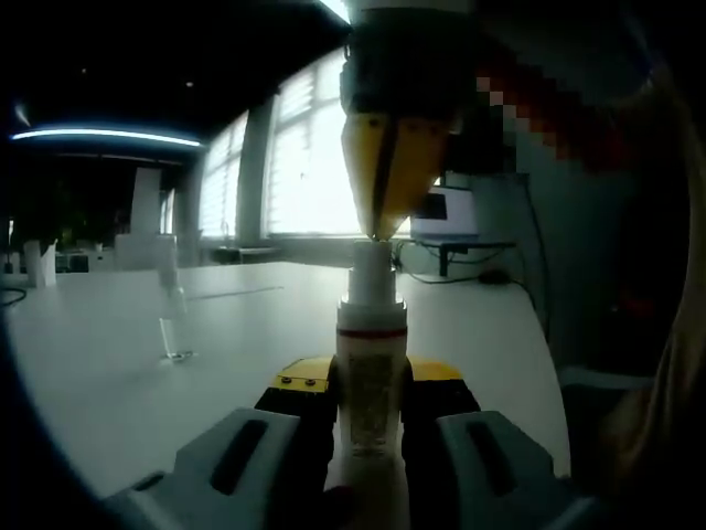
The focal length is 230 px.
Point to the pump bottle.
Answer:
(370, 387)

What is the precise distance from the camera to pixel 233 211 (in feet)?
8.683

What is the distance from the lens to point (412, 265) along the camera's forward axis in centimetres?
92.5

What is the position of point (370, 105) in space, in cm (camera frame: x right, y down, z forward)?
(0.4, -6.9, 9.1)

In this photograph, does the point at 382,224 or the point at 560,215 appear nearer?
the point at 382,224

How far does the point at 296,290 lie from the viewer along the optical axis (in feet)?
1.795

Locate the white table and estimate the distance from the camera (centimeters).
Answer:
(254,331), 27.3 centimeters

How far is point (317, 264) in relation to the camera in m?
1.794

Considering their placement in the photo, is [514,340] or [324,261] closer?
[514,340]

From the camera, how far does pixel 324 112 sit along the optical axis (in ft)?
5.870

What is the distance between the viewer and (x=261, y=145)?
7.389ft

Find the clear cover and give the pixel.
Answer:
[171,320]

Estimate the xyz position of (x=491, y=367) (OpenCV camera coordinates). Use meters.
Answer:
(0.119, 0.101, 0.175)

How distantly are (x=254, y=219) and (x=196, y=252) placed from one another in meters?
0.898

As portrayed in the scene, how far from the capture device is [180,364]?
157 mm

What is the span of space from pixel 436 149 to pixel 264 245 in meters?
2.305

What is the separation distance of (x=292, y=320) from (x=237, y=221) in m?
2.605

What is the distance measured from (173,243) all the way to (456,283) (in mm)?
668

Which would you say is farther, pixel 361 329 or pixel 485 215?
pixel 485 215

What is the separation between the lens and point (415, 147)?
87 mm
